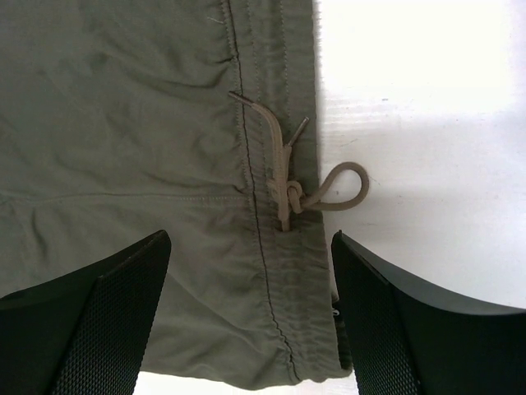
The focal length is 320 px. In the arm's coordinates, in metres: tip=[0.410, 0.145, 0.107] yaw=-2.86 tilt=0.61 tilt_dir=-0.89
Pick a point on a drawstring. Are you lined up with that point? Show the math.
Drawstring: pixel (289, 197)
Where the gripper would land, going straight down: (283, 192)
Offset right in the picture: about 0.004 m
Offset up in the picture: about -0.003 m
Picture right, in the arm's axes = (cos(yaw), sin(yaw)) = (cos(-2.86), sin(-2.86)) = (-0.961, -0.278)
Picture up, in the arm's axes = (-sin(yaw), cos(yaw)) = (0.278, -0.961)
Move = offset right * picture right + offset up * picture up = 0.004 * (-0.961, -0.278) + (-0.003) * (0.278, -0.961) = (-0.005, 0.002) m
Goal = tip + move = (0.410, 0.145) + (-0.005, 0.002) = (0.405, 0.147) m
Length of the move = sqrt((-0.005)^2 + 0.002^2) = 0.005 m
Lined up (within 0.02 m)? 0.005 < 0.02, so yes
